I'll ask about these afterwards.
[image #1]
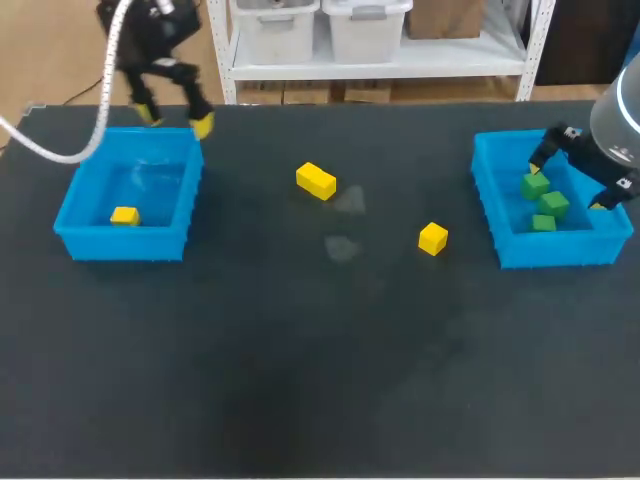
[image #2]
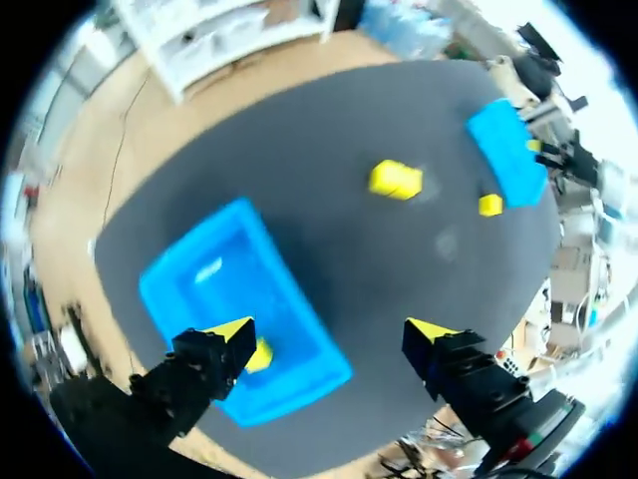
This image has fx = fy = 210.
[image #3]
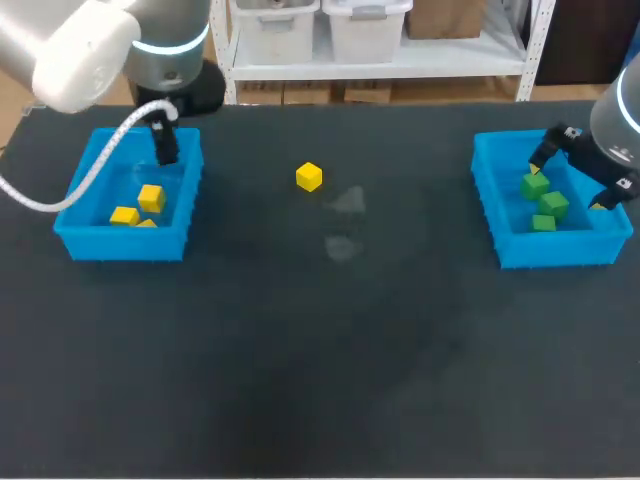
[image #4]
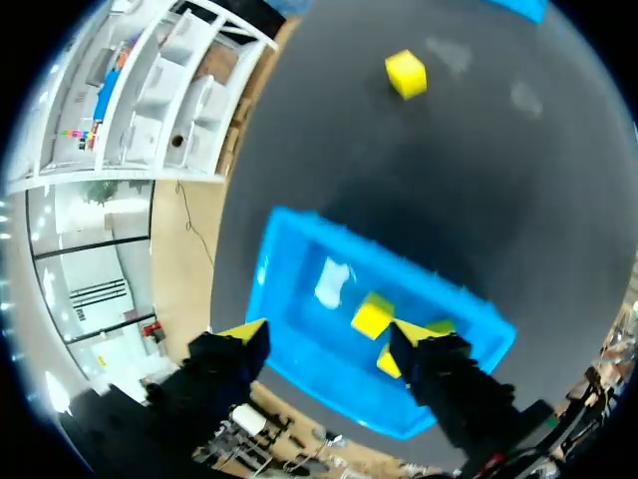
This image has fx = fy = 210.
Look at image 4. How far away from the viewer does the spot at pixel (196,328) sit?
The depth is 172.9 centimeters.

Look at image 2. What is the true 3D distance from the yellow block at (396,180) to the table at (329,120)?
Roughly 13.7 centimeters.

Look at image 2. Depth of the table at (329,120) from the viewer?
28.1 centimeters from the camera.

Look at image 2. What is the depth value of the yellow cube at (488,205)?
The yellow cube at (488,205) sits about 30.0 centimeters away.

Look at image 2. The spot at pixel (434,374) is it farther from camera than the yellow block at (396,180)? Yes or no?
no

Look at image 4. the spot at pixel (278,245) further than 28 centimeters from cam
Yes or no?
no

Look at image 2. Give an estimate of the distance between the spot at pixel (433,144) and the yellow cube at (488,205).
About 15.2 centimeters, straight-line.

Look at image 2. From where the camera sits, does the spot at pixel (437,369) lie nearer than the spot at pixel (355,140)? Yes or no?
yes

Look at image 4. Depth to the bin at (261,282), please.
The bin at (261,282) sits about 19.1 centimeters away.

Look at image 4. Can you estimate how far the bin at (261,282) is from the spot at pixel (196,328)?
It's about 217.8 centimeters.

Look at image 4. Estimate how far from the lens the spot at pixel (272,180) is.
Around 25.8 centimeters.

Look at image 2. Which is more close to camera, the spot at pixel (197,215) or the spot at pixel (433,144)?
Looks like the spot at pixel (197,215).

